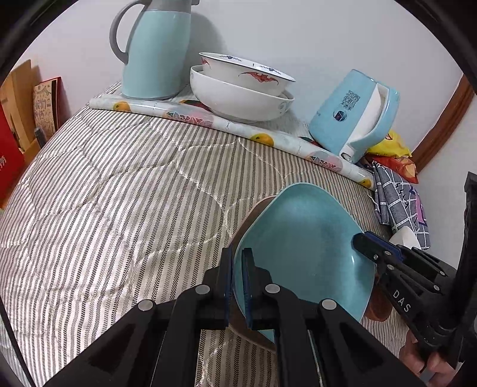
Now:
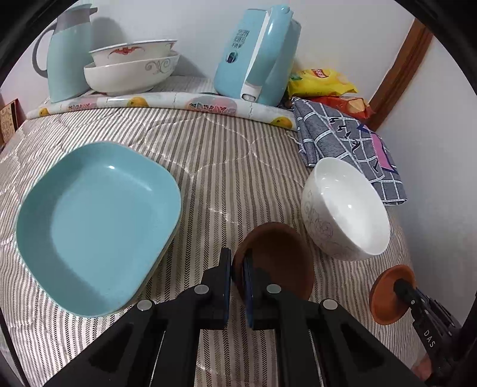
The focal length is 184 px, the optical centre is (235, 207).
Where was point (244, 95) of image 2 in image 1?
[343, 154]
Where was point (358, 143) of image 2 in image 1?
[407, 203]
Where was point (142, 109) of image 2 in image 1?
[265, 147]
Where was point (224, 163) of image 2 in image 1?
hidden
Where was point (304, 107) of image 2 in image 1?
[383, 175]
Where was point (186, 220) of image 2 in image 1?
hidden
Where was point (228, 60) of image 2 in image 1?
[336, 117]
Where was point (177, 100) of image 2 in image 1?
[301, 149]
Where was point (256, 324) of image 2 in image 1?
on the gripper
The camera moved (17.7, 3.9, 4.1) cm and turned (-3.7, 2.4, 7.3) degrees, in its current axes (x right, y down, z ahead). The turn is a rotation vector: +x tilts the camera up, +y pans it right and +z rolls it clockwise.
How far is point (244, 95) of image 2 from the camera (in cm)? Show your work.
In image 1: (343, 154)
Lens distortion: too large to triangulate
Depth ≈ 27.9 cm
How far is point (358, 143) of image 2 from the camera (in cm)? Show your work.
In image 1: (407, 203)
Lens distortion: too large to triangulate
Depth ≈ 28.1 cm
